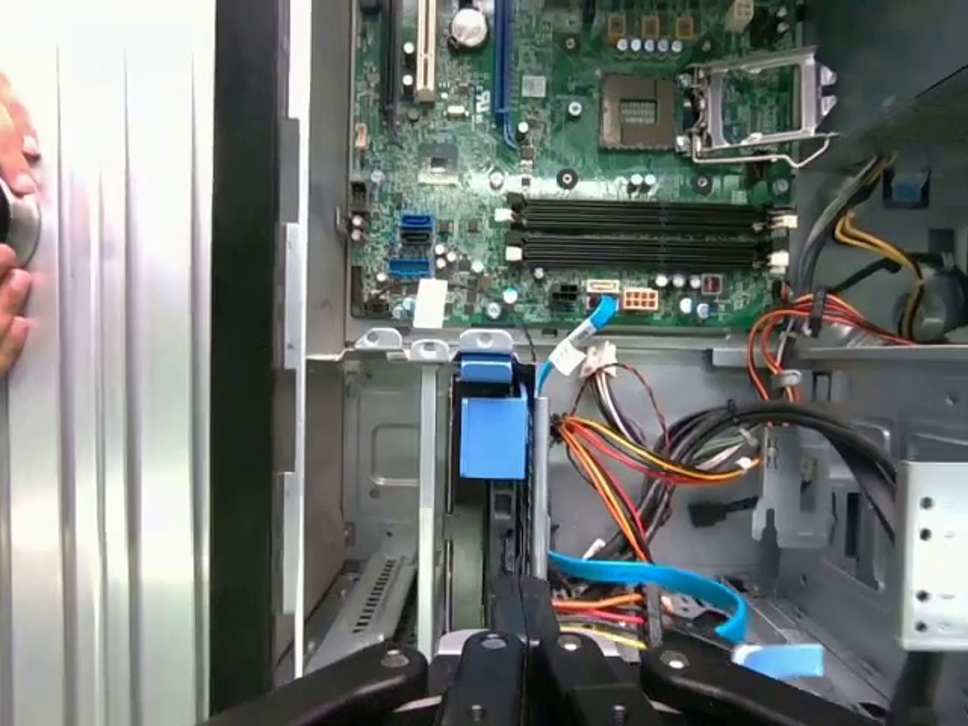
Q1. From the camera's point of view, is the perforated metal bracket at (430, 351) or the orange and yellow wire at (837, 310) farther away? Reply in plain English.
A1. When the orange and yellow wire at (837, 310) and the perforated metal bracket at (430, 351) are compared by camera distance, the farther is the orange and yellow wire.

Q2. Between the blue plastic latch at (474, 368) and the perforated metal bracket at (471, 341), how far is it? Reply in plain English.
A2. From the perforated metal bracket at (471, 341) to the blue plastic latch at (474, 368) it is 0.4in.

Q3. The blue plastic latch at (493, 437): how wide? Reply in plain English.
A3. Side to side, the width of the blue plastic latch at (493, 437) is about 0.8in.

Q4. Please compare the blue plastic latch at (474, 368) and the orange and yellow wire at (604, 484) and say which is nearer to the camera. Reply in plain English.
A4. Comparing how far the blue plastic latch at (474, 368) and the orange and yellow wire at (604, 484) are from the camera, the nearer is the blue plastic latch.

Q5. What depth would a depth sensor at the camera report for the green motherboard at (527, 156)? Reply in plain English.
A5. The green motherboard at (527, 156) is at a depth of 12.9in.

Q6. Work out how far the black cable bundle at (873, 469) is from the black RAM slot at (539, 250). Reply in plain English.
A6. The 3D distance between the black cable bundle at (873, 469) and the black RAM slot at (539, 250) comes to 7.4in.

